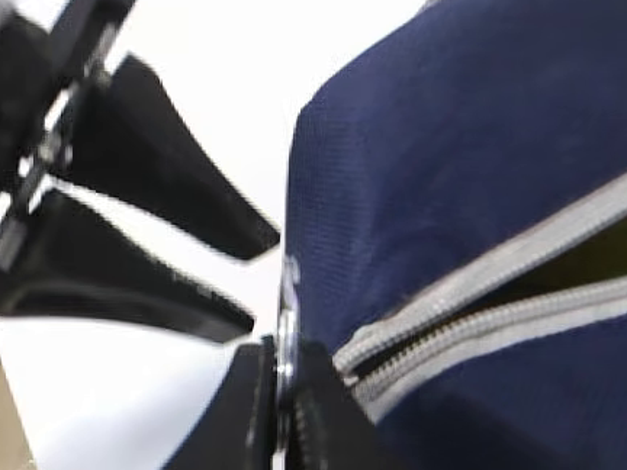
**Question:** Compute the depth of pixel 212,103 in camera coordinates.
(A) 46.5 cm (B) 16.3 cm (C) 27.5 cm (D) 78.6 cm
**Answer:** A

**Question:** How far away does pixel 286,61 sit from the point where this was shot?
(A) 24.2 cm (B) 90.7 cm (C) 46.9 cm
**Answer:** C

**Question:** Give me the direct distance from pixel 286,61 to pixel 289,396.
(A) 39.5 cm (B) 25.6 cm
**Answer:** A

**Question:** How far away from the viewer does pixel 100,430 sit?
(A) 58.4 cm (B) 91.9 cm (C) 23.6 cm (D) 37.1 cm
**Answer:** D

**Question:** Give me the depth of pixel 34,258.
(A) 19.2 cm (B) 9.7 cm
**Answer:** A

**Question:** Judging from the image, how far is pixel 34,258 from pixel 141,131?
(A) 5.8 cm (B) 12.7 cm (C) 2.7 cm
**Answer:** A

